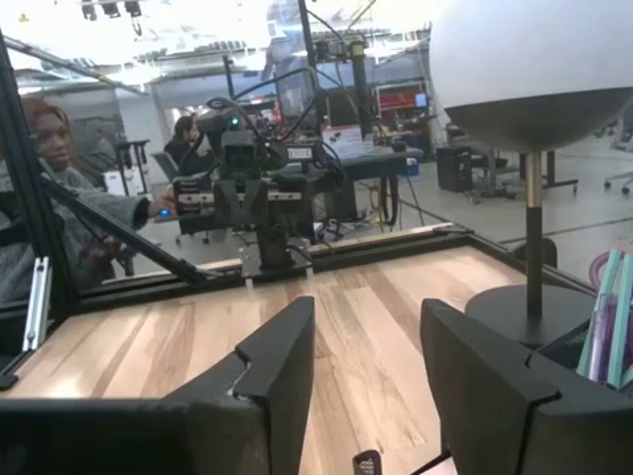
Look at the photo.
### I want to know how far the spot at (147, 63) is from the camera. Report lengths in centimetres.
360.4 centimetres

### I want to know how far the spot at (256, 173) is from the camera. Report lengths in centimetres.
60.7 centimetres

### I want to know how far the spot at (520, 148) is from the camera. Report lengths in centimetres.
41.2 centimetres

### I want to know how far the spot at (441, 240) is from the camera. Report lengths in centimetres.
80.6 centimetres

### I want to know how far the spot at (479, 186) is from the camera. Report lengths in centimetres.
426.5 centimetres

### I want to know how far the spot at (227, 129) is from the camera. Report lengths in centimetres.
63.2 centimetres

